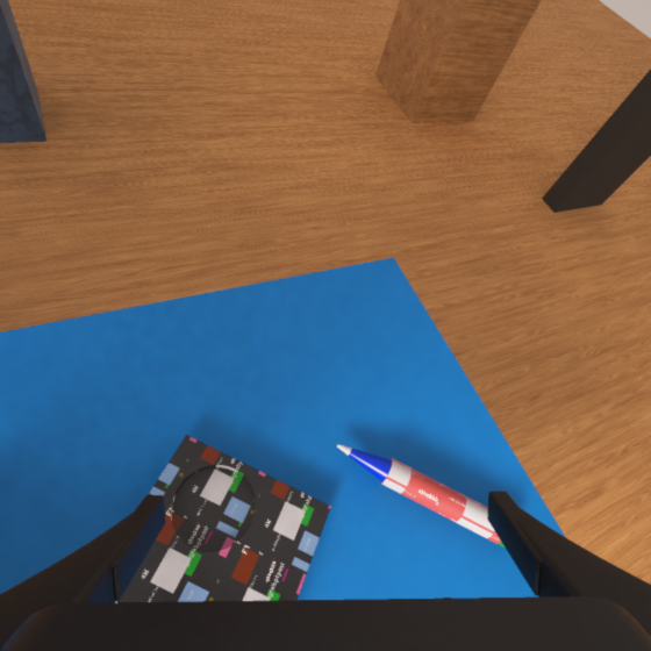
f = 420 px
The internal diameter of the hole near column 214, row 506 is 50 mm.
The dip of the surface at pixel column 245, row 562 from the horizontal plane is 0 degrees.
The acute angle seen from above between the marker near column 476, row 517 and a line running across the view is 24 degrees.
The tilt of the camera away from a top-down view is 36 degrees.
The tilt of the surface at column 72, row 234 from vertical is 90 degrees.
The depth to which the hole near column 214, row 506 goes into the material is 6 mm.
